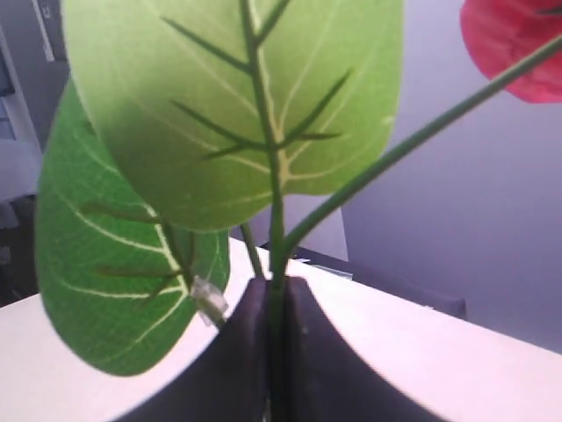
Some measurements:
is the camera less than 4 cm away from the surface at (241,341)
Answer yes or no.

no

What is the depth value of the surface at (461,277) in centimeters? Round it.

73

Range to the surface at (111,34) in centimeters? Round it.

8

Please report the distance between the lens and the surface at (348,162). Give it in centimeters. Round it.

10

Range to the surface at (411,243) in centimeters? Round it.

78

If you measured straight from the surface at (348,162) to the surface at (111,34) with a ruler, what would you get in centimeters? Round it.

6

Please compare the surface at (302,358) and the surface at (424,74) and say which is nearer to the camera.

surface at (302,358)

